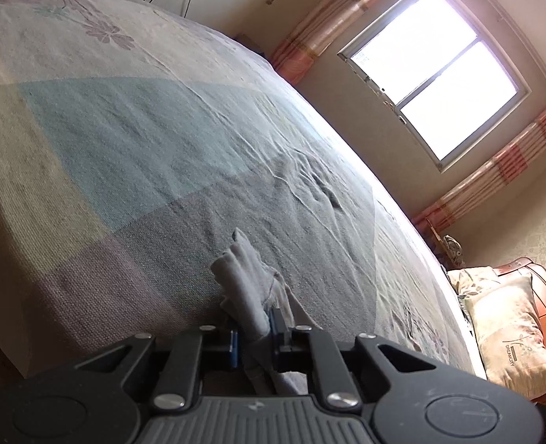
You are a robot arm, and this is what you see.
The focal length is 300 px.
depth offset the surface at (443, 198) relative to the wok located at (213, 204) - Can't see any wok.
shallower of the surface at (264, 52) and the bed located at (109, 145) - The bed located at (109, 145).
